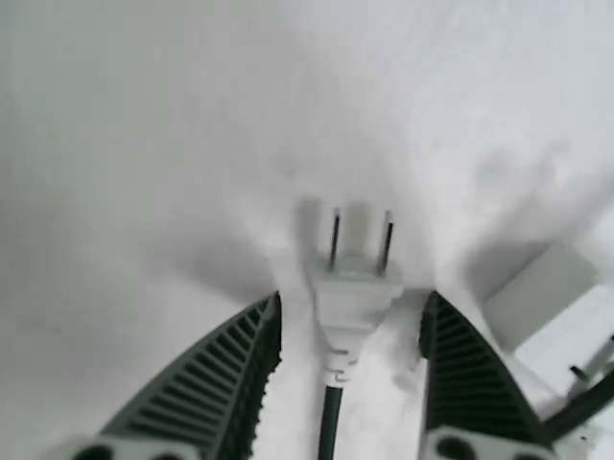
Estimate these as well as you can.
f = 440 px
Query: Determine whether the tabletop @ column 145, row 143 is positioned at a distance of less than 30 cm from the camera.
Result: yep
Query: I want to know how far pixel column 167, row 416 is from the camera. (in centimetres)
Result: About 8.6 cm from the camera.
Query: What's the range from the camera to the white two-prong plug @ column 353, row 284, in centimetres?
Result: Around 11.9 cm.
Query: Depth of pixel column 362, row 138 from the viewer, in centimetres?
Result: Somewhere near 11.2 cm.
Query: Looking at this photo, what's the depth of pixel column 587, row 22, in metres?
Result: 0.098 m or so.
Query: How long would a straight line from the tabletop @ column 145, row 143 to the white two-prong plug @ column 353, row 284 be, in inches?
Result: Around 2.6 in.
